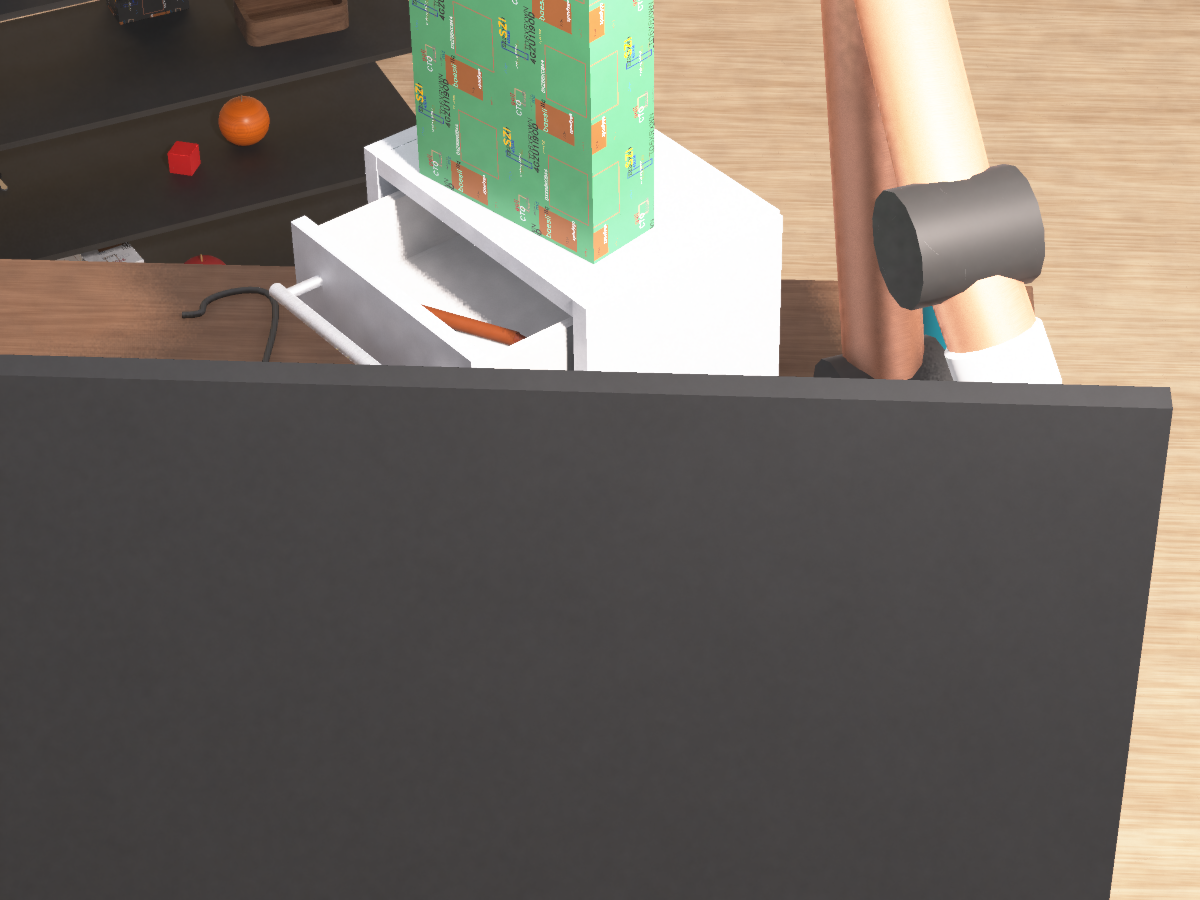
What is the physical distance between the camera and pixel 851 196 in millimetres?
2205

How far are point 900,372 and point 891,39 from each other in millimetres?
334

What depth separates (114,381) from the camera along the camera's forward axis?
1742mm

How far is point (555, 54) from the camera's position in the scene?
1.935 meters

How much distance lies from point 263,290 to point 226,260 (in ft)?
5.064

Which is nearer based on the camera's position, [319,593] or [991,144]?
[319,593]

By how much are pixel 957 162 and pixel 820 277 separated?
2113 millimetres

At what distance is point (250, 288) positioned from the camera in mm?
2599

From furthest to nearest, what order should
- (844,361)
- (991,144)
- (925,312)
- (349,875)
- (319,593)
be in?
1. (991,144)
2. (925,312)
3. (844,361)
4. (349,875)
5. (319,593)

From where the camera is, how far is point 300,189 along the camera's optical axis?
393.5cm

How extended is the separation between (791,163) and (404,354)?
2.332 m

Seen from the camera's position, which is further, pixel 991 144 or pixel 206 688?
pixel 991 144

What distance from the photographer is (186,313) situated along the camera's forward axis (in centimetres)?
257.2

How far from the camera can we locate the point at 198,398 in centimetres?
174.5

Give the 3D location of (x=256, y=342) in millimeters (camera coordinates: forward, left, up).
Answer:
(2547, 289, 90)

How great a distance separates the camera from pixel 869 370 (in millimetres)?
2263

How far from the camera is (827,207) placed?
4.214 m

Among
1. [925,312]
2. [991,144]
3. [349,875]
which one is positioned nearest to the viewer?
[349,875]

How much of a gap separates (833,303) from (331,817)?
813 millimetres

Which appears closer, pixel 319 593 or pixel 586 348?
pixel 319 593

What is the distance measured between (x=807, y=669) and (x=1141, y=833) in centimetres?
151.4

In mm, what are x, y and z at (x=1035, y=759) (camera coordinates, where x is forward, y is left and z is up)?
(1879, -270, -192)

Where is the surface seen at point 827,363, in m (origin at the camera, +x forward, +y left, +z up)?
(2.281, -0.171, 0.065)
